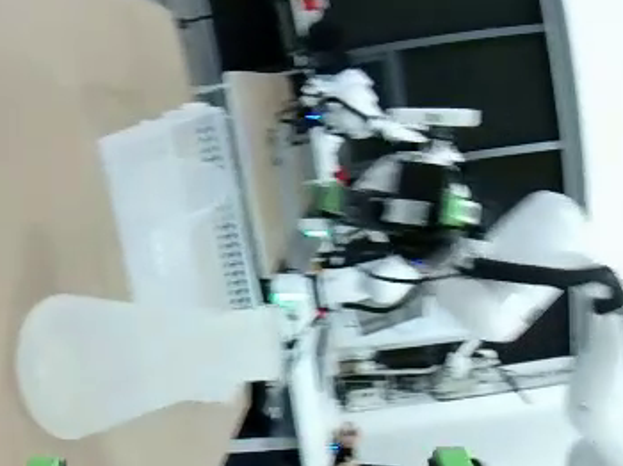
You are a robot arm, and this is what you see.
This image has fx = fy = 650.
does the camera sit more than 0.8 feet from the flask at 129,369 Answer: yes
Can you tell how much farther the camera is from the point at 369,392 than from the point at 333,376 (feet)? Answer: 7.5 feet
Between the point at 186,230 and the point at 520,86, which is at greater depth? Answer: the point at 520,86
